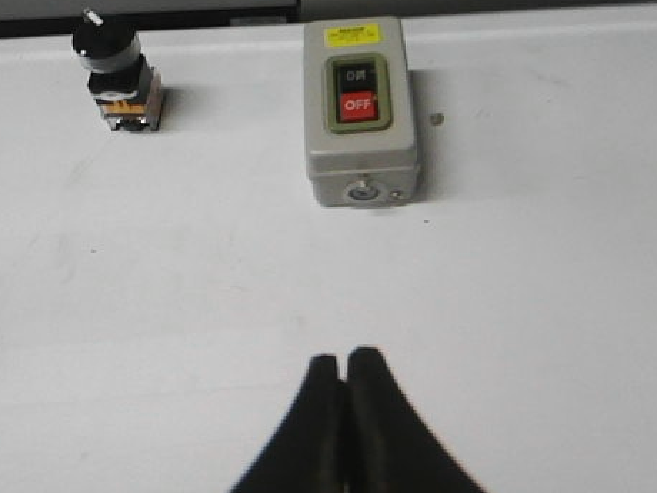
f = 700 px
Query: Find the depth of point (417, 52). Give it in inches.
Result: 18
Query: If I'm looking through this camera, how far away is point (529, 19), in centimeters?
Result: 46
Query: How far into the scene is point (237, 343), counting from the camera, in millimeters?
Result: 354
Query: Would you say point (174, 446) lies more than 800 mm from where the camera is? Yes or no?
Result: no
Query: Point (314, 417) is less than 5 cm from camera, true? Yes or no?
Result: no
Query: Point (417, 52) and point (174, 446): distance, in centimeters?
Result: 28
